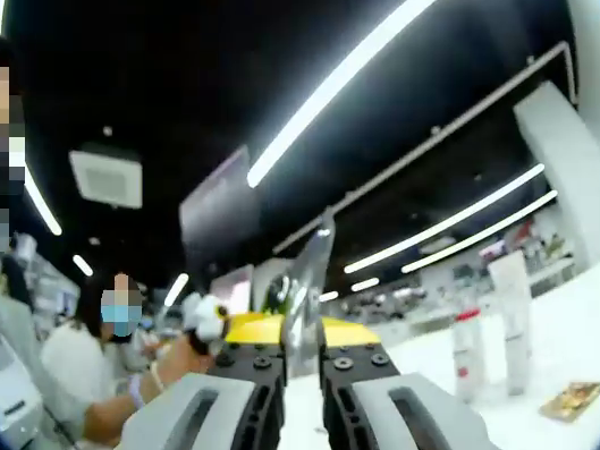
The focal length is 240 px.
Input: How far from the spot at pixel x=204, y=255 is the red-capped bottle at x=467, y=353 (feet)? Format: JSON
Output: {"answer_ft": 3.4}
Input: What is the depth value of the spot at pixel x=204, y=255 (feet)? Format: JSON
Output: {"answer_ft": 3.4}
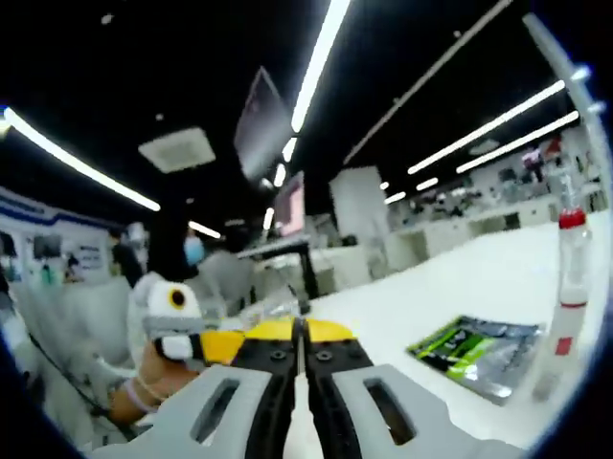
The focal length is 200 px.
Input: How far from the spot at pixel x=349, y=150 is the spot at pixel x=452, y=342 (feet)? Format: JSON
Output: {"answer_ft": 14.8}
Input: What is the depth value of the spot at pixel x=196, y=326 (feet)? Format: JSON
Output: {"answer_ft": 0.7}
